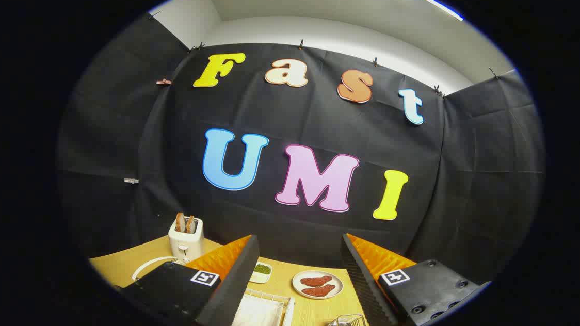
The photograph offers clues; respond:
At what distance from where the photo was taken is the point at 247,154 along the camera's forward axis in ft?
2.455

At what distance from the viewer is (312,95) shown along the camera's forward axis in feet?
2.465

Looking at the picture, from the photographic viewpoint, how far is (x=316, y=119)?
748 millimetres

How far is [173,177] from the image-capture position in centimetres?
76.3

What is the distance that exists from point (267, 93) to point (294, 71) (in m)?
0.204

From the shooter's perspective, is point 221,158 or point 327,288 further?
point 221,158

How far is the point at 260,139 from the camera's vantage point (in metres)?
0.749

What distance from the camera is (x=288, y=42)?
798 millimetres

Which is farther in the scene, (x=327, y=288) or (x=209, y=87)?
(x=209, y=87)

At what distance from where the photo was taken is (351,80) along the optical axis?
0.751 m

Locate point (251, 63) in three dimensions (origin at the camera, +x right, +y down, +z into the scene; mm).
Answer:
(-227, -636, 774)

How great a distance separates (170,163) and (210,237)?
50.4cm

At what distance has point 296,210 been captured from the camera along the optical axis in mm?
730

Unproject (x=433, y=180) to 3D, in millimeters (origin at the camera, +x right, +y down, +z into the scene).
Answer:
(826, 112, 716)

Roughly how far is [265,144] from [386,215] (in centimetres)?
71.8

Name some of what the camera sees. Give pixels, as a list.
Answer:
- light wooden table (123, 267)
- white cord (147, 263)

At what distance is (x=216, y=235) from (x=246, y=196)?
0.312 metres

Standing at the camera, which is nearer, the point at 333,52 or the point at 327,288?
the point at 327,288
